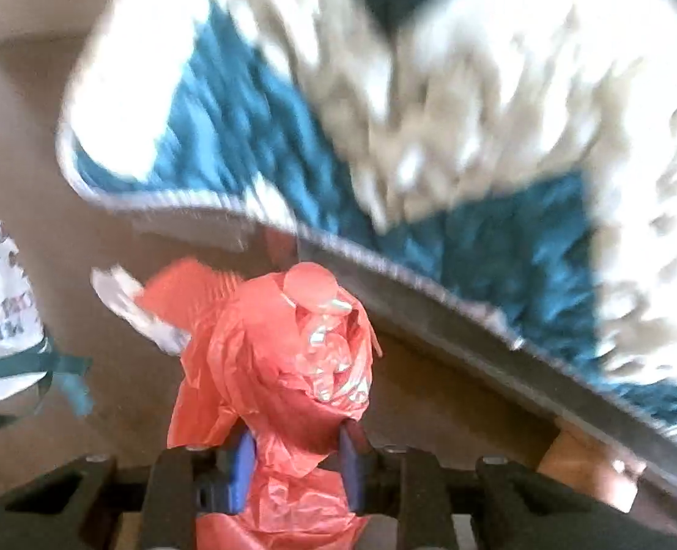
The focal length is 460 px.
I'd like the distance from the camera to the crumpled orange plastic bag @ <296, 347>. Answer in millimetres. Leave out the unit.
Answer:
125
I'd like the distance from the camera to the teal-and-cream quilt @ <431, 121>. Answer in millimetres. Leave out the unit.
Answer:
139
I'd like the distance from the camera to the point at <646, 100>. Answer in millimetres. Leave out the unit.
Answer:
92
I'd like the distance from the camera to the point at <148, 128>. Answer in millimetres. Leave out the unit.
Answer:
195
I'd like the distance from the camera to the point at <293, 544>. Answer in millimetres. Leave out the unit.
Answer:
127
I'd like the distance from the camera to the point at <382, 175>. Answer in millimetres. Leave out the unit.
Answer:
176
